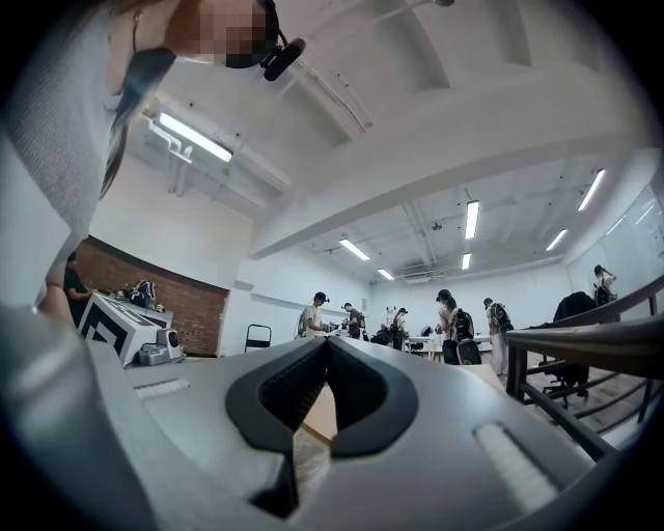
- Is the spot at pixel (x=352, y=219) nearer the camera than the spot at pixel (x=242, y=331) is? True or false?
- true
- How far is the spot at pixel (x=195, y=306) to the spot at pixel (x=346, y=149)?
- roughly 10.8 ft
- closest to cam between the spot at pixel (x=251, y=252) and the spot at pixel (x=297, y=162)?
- The spot at pixel (x=297, y=162) sits closer.
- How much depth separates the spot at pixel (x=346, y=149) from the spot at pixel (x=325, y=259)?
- Around 9.9 ft, I think.
